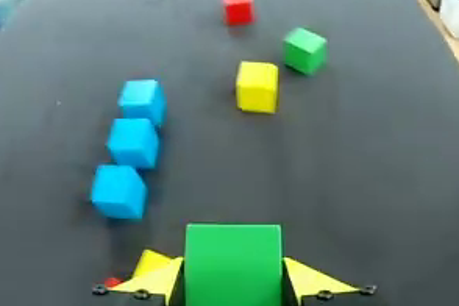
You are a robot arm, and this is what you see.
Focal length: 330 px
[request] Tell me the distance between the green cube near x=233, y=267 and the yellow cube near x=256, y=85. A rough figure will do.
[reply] 19 cm.
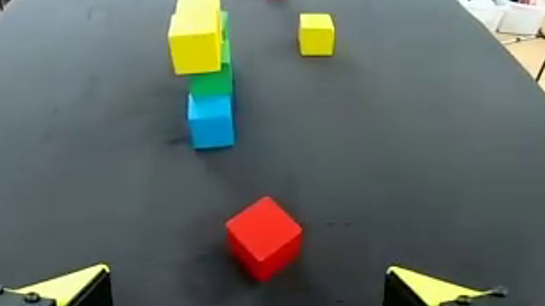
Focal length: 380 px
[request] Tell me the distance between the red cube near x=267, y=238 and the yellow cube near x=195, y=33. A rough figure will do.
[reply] 13 cm.
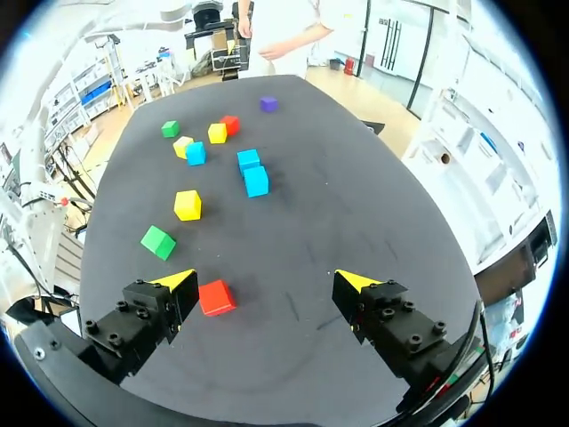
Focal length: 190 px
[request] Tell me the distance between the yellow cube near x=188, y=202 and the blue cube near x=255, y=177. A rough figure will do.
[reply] 10 cm.
